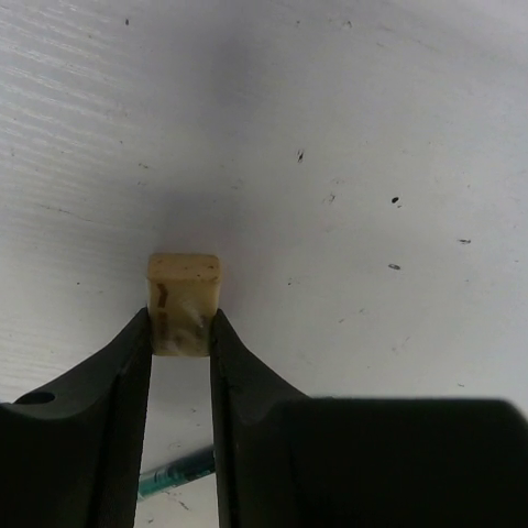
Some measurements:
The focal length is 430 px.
Any idea how wide the beige eraser is? (Unit: centimeters) Write numbers in words.
two centimetres
Estimate the camera's range to the beige eraser. (Unit: centimeters) Write numbers in words.
thirteen centimetres
